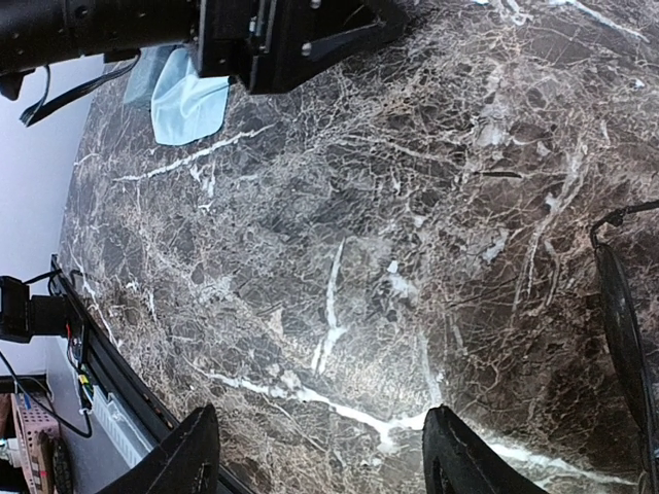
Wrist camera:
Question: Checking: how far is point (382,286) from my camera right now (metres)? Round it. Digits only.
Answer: 0.17

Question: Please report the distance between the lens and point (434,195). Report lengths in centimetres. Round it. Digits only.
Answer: 15

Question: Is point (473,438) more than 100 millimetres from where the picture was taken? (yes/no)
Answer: No.

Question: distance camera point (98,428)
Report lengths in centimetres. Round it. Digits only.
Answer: 36

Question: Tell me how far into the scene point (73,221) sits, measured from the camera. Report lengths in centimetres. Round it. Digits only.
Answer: 49

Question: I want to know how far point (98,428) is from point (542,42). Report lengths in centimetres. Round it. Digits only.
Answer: 58

